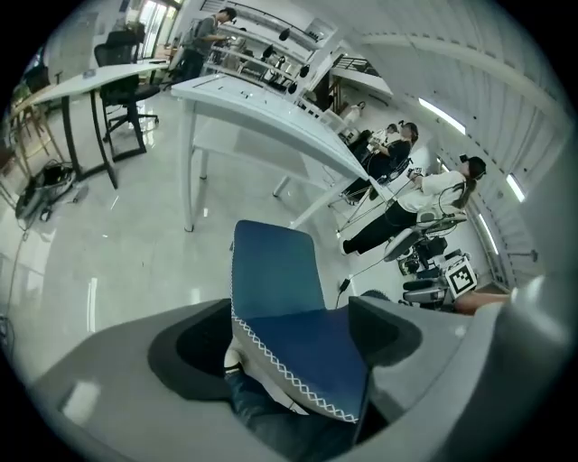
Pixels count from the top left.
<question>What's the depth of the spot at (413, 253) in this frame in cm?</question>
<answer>224.3</answer>
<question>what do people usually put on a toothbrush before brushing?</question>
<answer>toothpaste</answer>
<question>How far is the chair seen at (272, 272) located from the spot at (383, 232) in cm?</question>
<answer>118.9</answer>
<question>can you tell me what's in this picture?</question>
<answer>a gripper is holding a dark blue, folded-looking item with white zigzag stitching, in a bright room with white tables and a few people in the background.</answer>
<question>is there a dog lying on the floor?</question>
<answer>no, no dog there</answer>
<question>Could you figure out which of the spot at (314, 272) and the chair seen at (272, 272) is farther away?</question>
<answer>spot at (314, 272)</answer>
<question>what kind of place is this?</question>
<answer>it looks like a bright indoor workspace or lab with a shiny pale floor.</answer>
